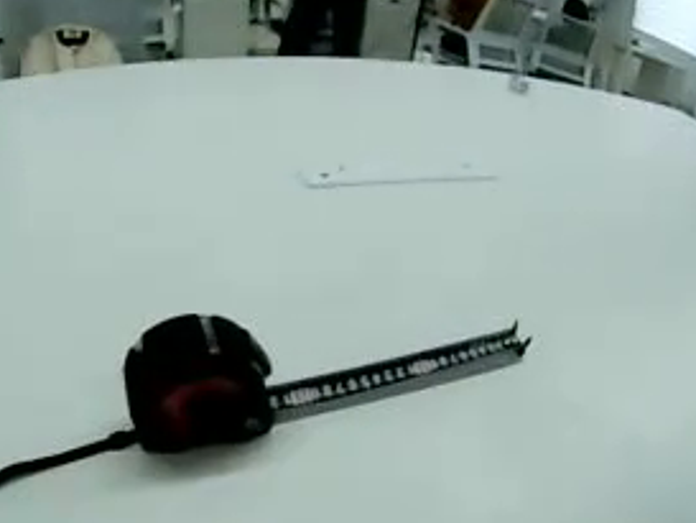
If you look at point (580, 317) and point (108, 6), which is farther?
point (108, 6)

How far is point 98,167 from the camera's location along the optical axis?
61.0 cm

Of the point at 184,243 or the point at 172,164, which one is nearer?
the point at 184,243

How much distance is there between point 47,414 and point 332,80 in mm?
871

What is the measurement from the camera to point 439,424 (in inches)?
14.62

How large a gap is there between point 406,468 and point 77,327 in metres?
0.271

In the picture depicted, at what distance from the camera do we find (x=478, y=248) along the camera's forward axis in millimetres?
584

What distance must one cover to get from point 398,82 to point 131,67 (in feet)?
1.793

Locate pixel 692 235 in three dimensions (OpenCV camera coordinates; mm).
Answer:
(564, -53, 756)

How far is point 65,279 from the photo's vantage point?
431 mm

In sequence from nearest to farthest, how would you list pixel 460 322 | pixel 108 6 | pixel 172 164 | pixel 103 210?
pixel 460 322 → pixel 103 210 → pixel 172 164 → pixel 108 6

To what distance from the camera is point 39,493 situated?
0.877 feet

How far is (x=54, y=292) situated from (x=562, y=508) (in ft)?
1.427

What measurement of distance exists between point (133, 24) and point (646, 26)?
19.922ft

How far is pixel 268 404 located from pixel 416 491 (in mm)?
111

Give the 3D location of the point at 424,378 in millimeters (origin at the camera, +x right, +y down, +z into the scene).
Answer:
(58, 87, 396)

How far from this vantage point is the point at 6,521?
0.246 metres

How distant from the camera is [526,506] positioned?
32.4 cm

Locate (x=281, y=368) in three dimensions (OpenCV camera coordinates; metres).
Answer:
(-0.048, 0.079, 0.390)

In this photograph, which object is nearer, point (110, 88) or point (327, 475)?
point (327, 475)

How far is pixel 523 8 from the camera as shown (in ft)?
10.537

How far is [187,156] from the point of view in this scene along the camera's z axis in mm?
660

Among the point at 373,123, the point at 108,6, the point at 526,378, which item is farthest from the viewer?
the point at 108,6
